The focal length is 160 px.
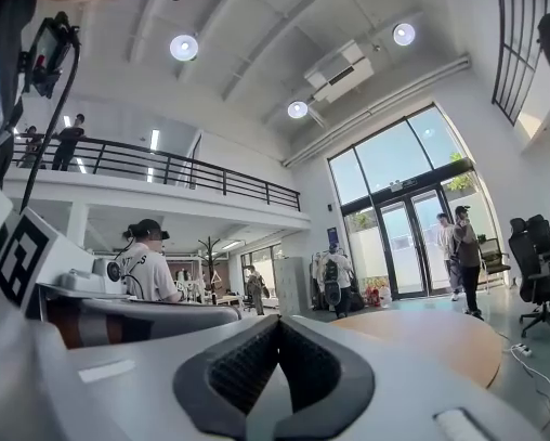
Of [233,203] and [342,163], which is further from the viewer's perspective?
[342,163]

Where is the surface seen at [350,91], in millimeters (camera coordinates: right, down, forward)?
(2049, -3670, 3783)

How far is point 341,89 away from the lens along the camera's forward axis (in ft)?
10.378

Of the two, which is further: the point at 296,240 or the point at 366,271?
the point at 296,240

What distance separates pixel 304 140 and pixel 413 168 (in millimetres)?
3200

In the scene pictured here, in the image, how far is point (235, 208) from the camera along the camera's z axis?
3274 millimetres

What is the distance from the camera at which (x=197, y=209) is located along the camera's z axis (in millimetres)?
2748

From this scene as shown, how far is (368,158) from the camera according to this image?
12.691ft

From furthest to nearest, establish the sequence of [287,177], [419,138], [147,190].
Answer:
1. [287,177]
2. [419,138]
3. [147,190]

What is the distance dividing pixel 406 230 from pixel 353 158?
2350mm

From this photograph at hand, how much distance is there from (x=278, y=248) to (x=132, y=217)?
4.349 m

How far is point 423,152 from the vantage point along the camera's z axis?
2829 millimetres

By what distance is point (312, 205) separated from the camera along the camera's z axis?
4.679 meters

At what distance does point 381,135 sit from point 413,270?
340.3cm

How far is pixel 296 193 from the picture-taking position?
499.9 cm

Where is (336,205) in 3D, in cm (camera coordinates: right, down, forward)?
(159.7, -41.5, 414.7)

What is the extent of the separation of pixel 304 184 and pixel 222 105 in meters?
3.331

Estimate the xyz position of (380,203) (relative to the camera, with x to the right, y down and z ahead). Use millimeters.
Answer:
(2524, -460, 3533)

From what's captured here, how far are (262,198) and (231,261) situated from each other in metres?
3.310

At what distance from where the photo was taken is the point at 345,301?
2737 mm

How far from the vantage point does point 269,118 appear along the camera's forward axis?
4.655 metres

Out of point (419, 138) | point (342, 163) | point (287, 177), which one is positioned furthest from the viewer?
point (287, 177)

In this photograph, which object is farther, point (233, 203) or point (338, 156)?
point (338, 156)
